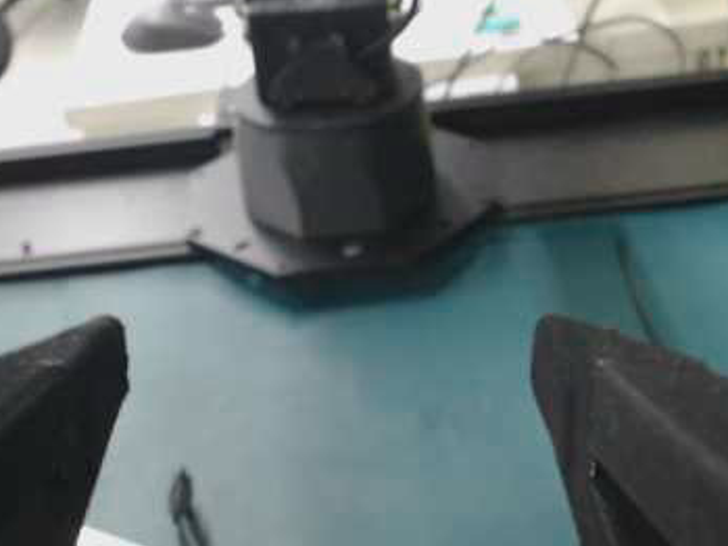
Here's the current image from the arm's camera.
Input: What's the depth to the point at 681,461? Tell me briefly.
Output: The range from the camera to the point at 681,461 is 10.4cm.
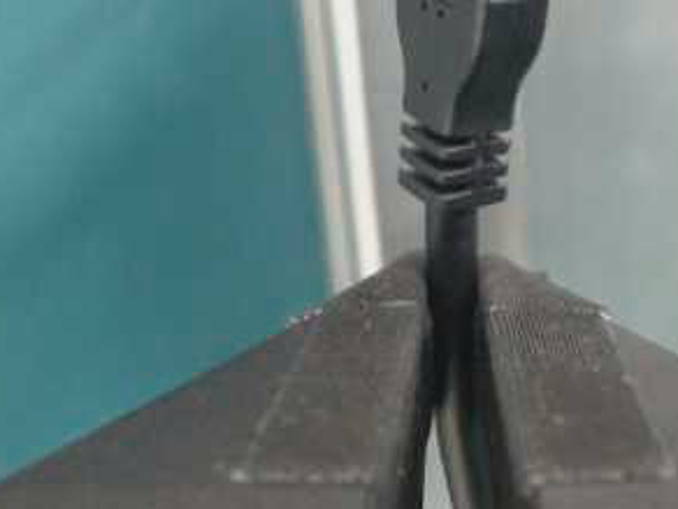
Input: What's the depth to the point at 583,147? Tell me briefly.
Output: The range from the camera to the point at 583,147 is 17.7cm.
